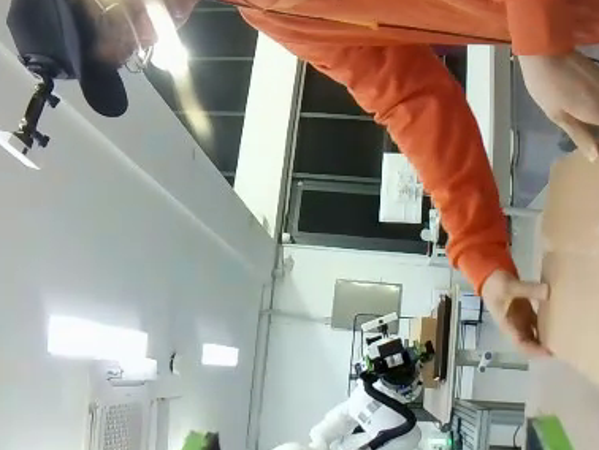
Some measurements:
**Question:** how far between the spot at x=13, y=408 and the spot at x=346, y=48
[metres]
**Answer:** 2.00 m

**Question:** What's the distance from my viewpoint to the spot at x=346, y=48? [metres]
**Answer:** 0.76 m

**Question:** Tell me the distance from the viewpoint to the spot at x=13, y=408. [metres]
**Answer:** 2.02 m

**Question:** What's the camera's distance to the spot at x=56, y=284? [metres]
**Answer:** 2.38 m

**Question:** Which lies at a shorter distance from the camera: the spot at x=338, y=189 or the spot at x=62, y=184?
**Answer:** the spot at x=62, y=184

